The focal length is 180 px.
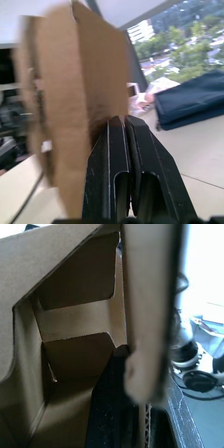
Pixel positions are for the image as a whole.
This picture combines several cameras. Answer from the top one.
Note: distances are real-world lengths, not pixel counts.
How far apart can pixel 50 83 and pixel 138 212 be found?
6.6 centimetres

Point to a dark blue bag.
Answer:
[200,98]

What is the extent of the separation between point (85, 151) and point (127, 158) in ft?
0.09

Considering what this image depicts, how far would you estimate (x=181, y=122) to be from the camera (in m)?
0.47

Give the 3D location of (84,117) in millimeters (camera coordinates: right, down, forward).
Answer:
(-12, 2, 82)

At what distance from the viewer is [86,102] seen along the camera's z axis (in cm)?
8.1

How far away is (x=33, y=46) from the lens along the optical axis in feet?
0.29

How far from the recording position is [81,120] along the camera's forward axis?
8.3 centimetres

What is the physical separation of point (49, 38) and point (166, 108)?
43.2 cm

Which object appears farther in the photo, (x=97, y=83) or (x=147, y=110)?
(x=147, y=110)

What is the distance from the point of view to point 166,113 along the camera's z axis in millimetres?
465

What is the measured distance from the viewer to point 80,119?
8.3 cm

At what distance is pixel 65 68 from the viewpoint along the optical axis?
0.08 m

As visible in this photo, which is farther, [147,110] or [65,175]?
[147,110]

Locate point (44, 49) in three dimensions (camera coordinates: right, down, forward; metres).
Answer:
(-0.032, -0.030, 0.086)

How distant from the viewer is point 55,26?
7.9 cm

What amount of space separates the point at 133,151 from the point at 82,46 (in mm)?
49
